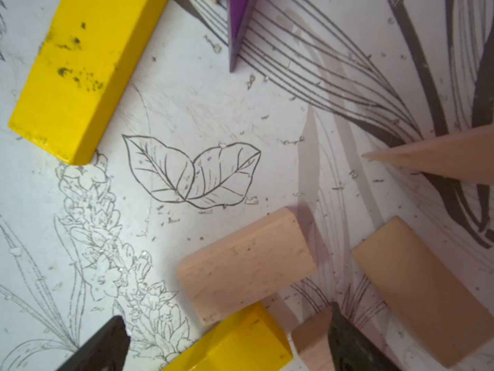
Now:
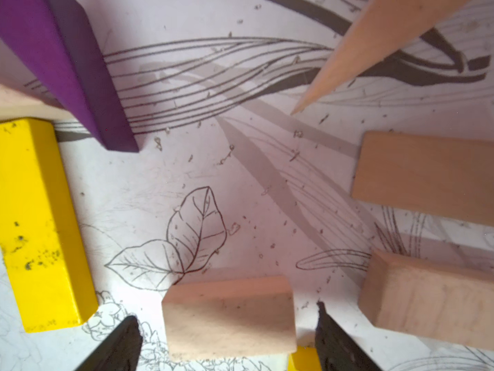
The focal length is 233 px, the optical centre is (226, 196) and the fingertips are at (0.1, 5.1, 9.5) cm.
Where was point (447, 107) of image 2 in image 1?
[454, 247]
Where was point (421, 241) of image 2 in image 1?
[367, 322]
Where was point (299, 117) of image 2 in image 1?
[364, 163]
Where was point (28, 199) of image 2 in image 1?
[112, 16]
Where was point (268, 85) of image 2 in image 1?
[363, 120]
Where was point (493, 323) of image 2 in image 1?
out of view
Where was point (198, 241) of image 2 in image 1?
[216, 185]
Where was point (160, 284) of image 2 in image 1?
[157, 192]
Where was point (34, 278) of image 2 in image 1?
[58, 87]
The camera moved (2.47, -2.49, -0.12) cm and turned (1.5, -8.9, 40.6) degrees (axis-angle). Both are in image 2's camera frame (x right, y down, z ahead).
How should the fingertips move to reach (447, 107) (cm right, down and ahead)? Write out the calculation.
Match in image 1: (454, 247)
Lens distortion: small
Without the rotation = (454, 247) rotated by (-1.5, 8.9, -40.6) degrees = (510, 58)
Shift in x = 510 − 447 = 63 px
Pixels from centre = 510 − 226 = 284 px
Depth = (focal length × move right − pixels from centre × move ahead) / shift = (233 × 2.47 − 284 × (-0.12)) / 63 = (575.51 − (-34.08)) / 63 = 609.59 / 63 = 9.7 cm
Right of the camera ≈ 9.2 cm
Down from the camera ≈ -3.5 cm
Offset = (right, down, depth) − fingertips = (9.2, -3.5, 9.7) − (0.1, 5.1, 9.5) = (9.1, -8.6, 0.2) cm
Between the fingers? no
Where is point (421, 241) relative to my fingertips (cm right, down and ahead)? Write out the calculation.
Match in image 1: (367, 322)
Lens distortion: small, but non-square pixels can throw off triangulation
Depth by eye ≈ 11.1 cm
Right of the camera = (x − centre x) × depth / focal length = (421 − 226) × 11.1 / 233 = 9.3 cm
Down from the camera = (y − centre y) × depth / focal length = (241 − 196) × 11.1 / 233 = 2.1 cm
Offset = (right, down, depth) − fingertips = (9.3, 2.1, 11.1) − (0.1, 5.1, 9.5) = (9.2, -3.0, 1.6) cm
Between the fingers? no
